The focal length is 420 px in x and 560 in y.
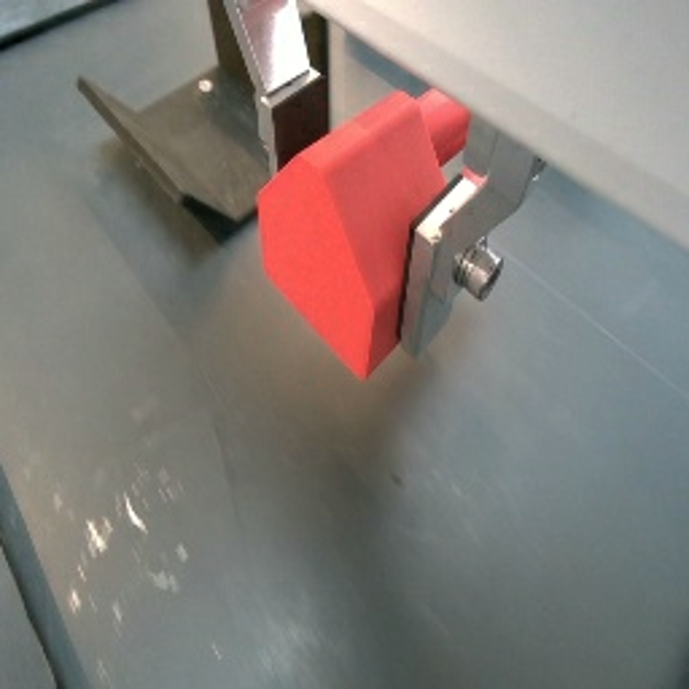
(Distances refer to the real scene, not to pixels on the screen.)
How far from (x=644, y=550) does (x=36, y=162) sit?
1.237 feet

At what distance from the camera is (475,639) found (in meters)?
0.15

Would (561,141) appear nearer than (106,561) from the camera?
Yes

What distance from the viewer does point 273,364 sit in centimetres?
20.6

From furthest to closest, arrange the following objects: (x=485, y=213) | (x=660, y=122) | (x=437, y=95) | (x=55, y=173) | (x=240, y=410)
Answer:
(x=55, y=173)
(x=240, y=410)
(x=437, y=95)
(x=485, y=213)
(x=660, y=122)

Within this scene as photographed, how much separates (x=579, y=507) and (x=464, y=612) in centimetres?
6.1

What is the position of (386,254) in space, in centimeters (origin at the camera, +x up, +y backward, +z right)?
(2.0, -12.6, 1.5)

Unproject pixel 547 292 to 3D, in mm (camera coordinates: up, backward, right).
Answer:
(21, -225, 114)

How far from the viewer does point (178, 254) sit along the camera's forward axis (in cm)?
24.0

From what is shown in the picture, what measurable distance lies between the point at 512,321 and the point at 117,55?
0.35 m

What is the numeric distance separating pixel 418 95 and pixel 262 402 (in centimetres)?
21.9

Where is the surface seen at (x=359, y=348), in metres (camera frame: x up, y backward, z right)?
(-0.001, -0.136, 0.007)

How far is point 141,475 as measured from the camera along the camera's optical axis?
18.1 centimetres

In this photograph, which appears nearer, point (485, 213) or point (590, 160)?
point (590, 160)

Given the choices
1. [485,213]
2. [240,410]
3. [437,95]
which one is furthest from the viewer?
[240,410]

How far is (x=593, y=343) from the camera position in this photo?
0.687 ft

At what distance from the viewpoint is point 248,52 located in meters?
0.13

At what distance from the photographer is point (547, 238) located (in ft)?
0.80

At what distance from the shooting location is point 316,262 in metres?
0.13

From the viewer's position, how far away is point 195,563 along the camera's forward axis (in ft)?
0.54

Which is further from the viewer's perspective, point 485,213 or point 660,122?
point 485,213

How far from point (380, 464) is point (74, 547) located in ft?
0.42

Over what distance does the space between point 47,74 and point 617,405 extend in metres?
0.43
